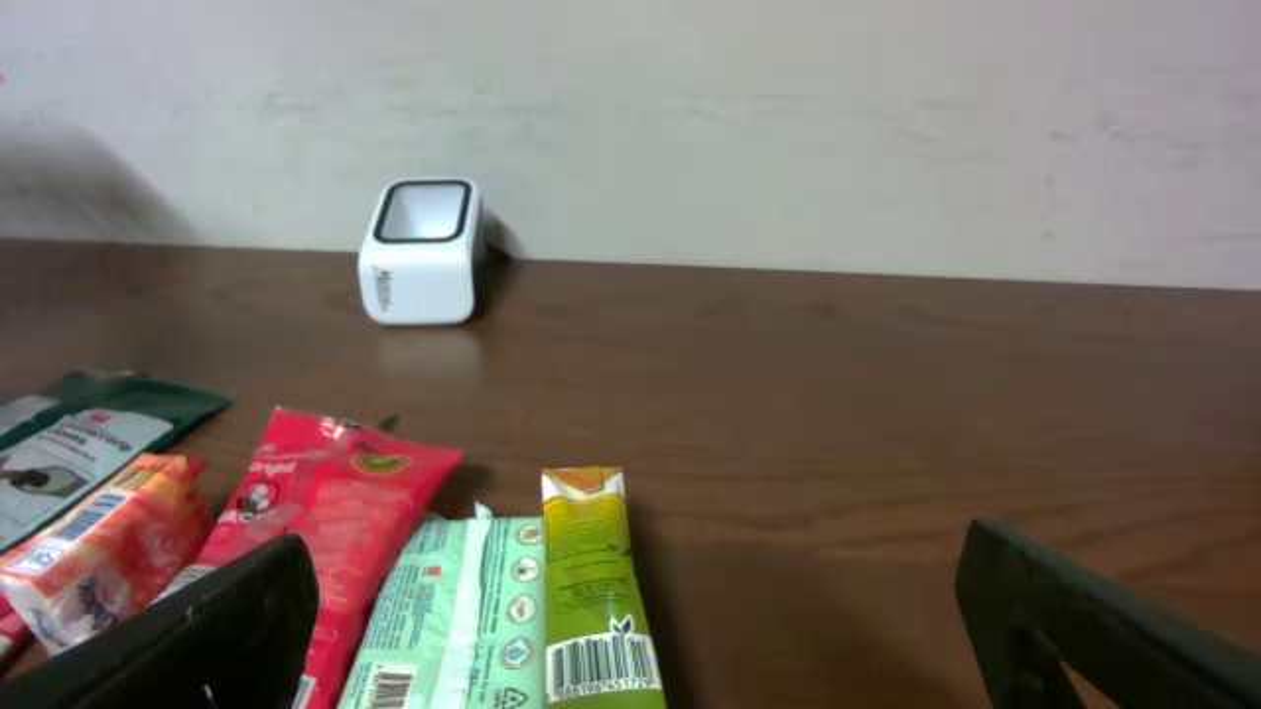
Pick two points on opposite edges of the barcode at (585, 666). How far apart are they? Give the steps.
Real size ≈ 3.4 cm
Opposite edges: (547, 671), (655, 658)
Size in the image = √((655 - 547)² + (671 - 658)²) = 109 px
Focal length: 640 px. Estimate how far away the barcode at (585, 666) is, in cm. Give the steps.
Depth = focal length × real size / size in the image = 640 × 3.4 / 109 = 20.0 cm
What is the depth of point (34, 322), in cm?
52.6
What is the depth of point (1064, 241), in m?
0.56
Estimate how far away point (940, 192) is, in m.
0.56
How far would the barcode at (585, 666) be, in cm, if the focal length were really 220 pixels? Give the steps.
Depth = focal length × real size / size in the image = 220 × 3.4 / 109 = 6.9 cm
